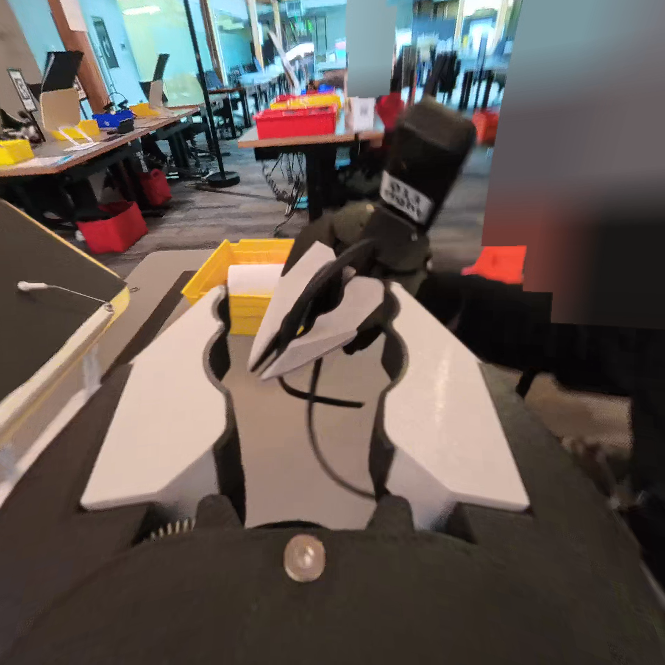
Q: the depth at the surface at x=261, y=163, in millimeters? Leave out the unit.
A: 4324
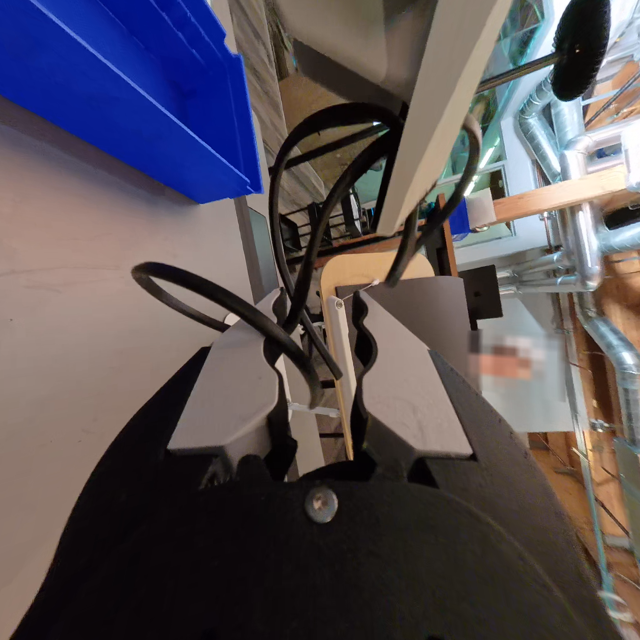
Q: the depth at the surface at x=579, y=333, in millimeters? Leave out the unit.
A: 3566
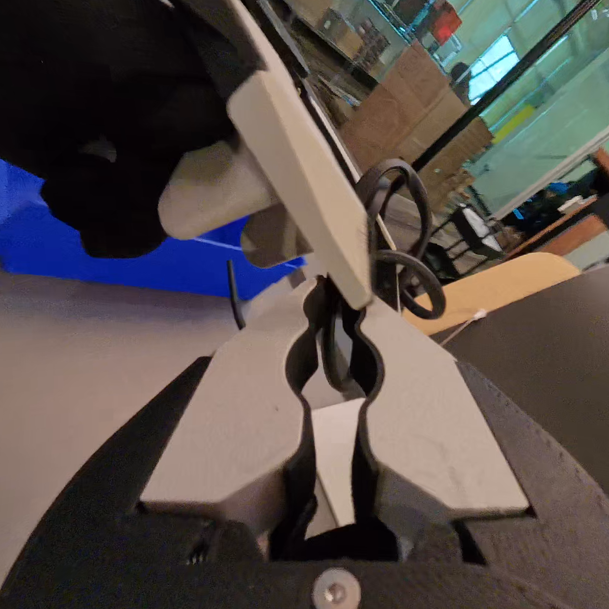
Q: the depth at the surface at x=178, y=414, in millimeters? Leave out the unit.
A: 81
